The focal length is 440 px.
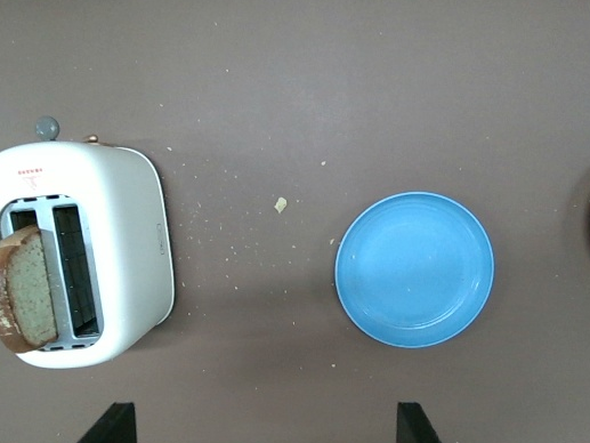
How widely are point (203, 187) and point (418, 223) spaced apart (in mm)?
276

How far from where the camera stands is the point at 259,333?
58.3 cm

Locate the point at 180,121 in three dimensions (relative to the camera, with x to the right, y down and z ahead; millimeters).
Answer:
(-143, -125, 562)

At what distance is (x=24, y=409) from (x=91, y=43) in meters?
0.500

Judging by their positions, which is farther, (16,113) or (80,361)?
(16,113)

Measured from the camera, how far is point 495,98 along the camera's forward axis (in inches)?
21.69

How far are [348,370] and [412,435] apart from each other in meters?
0.483

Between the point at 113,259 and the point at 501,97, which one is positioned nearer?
the point at 113,259

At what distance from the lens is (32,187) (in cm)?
41.0

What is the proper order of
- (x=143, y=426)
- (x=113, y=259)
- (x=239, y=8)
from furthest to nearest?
1. (x=143, y=426)
2. (x=239, y=8)
3. (x=113, y=259)

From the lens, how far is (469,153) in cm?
55.7

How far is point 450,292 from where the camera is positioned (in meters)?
0.565

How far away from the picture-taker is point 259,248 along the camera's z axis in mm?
573

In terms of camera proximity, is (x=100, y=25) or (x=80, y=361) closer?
(x=80, y=361)

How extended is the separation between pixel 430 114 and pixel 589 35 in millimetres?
209

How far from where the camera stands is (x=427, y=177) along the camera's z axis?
0.561 m

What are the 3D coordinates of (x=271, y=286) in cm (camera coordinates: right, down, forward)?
(-3.1, 8.5, 57.7)

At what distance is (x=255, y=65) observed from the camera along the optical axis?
55.5 centimetres

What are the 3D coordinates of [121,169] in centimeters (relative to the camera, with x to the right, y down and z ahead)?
(-17.9, -5.3, 45.9)

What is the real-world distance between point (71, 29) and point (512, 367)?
71.4 cm

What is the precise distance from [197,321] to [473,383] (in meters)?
0.378

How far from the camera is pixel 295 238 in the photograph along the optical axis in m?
0.571

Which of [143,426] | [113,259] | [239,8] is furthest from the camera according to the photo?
[143,426]
